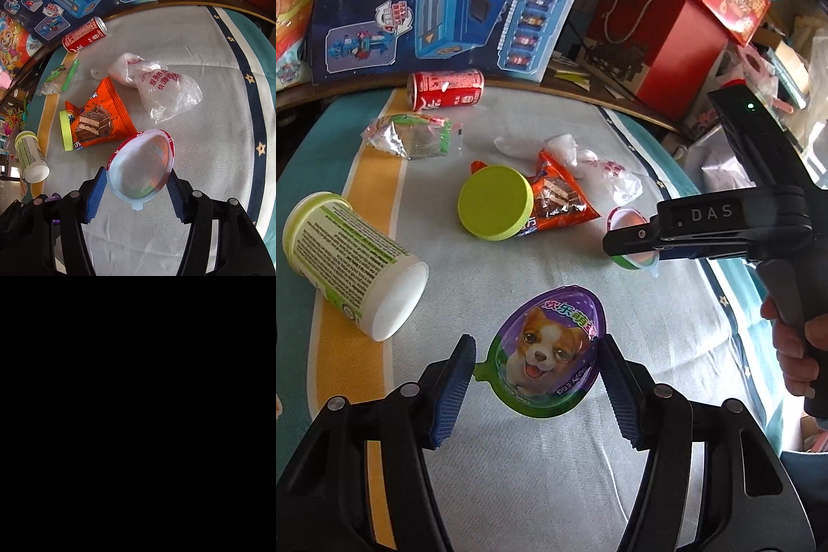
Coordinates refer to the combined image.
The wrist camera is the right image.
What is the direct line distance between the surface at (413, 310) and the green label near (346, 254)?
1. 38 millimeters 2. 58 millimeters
2. 58 millimeters
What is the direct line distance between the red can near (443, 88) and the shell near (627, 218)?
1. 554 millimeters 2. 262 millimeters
2. 262 millimeters
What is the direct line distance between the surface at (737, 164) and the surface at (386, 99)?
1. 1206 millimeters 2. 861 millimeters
2. 861 millimeters
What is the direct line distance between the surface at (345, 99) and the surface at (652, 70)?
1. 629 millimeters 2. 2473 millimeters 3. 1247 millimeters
1. 629 millimeters
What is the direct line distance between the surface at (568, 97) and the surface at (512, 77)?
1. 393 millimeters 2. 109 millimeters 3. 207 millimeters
2. 109 millimeters
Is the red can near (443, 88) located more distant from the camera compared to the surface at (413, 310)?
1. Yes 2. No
1. Yes
